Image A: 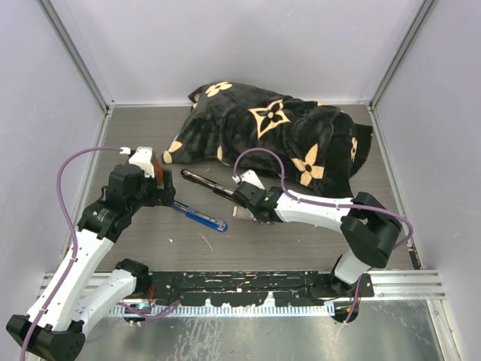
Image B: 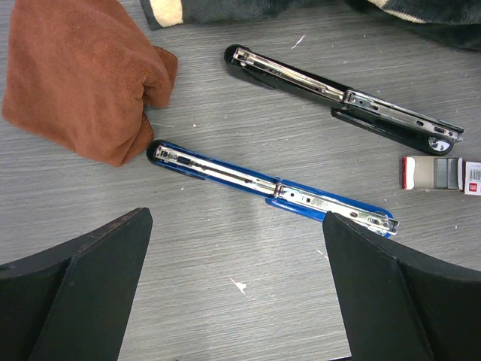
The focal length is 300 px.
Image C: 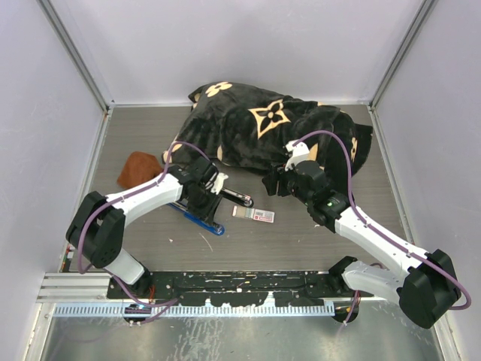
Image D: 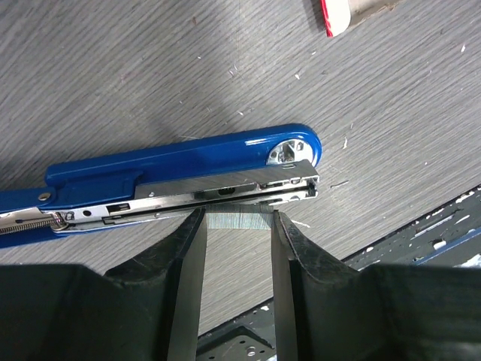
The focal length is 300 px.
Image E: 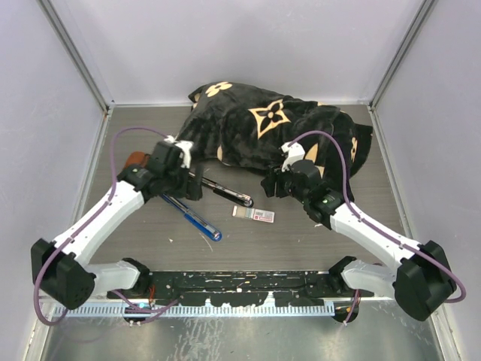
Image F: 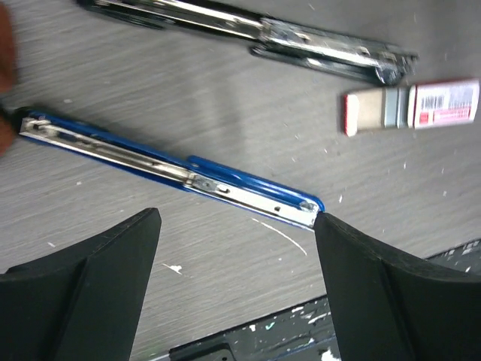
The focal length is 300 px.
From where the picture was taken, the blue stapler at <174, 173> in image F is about 25.5 centimeters away.
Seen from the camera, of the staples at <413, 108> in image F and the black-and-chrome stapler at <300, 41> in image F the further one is the staples.
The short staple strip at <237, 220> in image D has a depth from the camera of 14.9 centimeters.
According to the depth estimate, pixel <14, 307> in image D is 3.2 centimeters from the camera.
